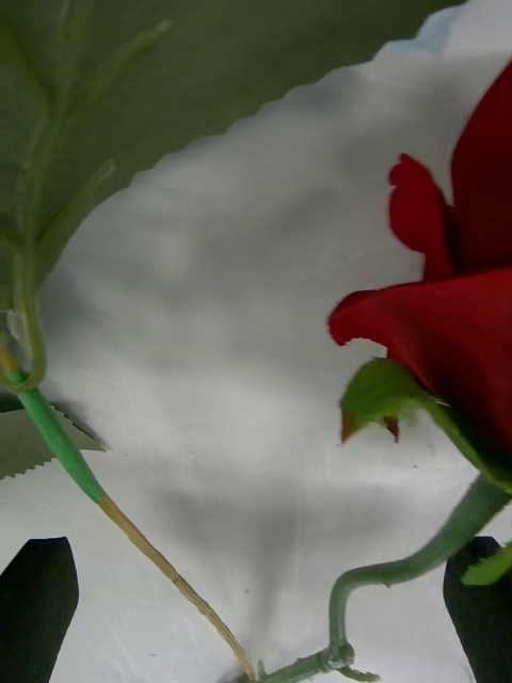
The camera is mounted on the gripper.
Seen from the camera, the surface at x=172, y=587 lies at a depth of 15.4 cm.
Between the surface at x=159, y=626 and the surface at x=252, y=482, the one lying at greater depth is the surface at x=159, y=626.
Comparing the surface at x=491, y=618 and the surface at x=193, y=610, the smaller distance from the camera belongs to the surface at x=491, y=618.
The surface at x=222, y=244 is at a depth of 9.6 cm.
